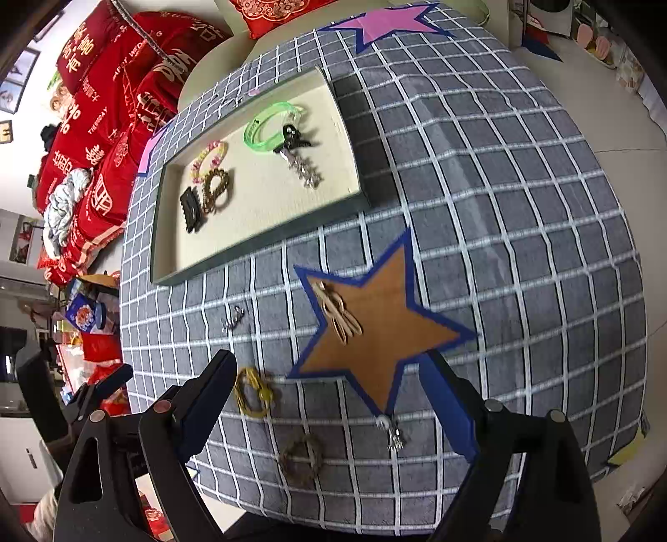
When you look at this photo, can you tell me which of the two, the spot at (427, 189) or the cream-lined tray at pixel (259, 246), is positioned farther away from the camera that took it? the cream-lined tray at pixel (259, 246)
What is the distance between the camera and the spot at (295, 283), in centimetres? ~24 cm
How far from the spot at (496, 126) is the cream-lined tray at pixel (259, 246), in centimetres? ~27 cm
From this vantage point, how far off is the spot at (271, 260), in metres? ~0.25 m
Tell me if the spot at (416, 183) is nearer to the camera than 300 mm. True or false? true
